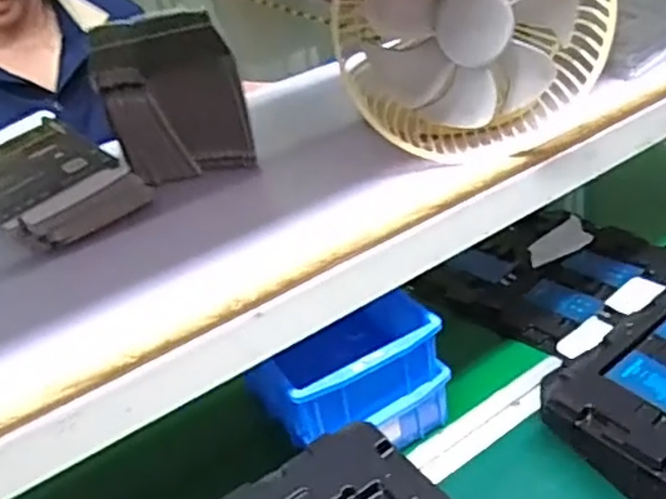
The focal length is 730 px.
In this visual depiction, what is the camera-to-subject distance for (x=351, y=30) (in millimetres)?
517

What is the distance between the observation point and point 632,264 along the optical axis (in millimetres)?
745

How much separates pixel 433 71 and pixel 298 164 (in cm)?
15.2

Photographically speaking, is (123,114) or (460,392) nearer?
(123,114)

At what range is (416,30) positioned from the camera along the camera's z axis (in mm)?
516

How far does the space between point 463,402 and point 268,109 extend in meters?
0.32

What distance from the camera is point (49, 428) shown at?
0.43 metres

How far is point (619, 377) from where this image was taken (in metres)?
0.56

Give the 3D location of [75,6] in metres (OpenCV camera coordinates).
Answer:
(-0.333, -0.322, 1.108)

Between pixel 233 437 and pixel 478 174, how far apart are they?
0.41 meters

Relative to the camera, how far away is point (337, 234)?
1.751ft

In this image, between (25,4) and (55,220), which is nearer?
(55,220)

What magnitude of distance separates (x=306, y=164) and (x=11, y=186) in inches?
8.30

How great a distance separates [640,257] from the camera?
0.75 metres

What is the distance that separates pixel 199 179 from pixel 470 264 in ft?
1.12

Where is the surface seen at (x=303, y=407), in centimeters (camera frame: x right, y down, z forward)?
(-1.9, 11.8, 54.2)

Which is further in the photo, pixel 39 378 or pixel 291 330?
pixel 291 330

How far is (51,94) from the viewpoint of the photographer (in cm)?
109.9

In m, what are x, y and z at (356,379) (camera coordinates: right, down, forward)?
(0.020, 0.100, 0.553)

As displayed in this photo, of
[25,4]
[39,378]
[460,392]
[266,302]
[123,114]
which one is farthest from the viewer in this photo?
[25,4]

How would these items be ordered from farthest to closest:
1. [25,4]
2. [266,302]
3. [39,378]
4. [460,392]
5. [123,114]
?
[25,4] > [460,392] > [123,114] > [266,302] > [39,378]

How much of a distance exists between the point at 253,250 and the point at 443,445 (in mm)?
248

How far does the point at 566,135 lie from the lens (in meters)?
0.58
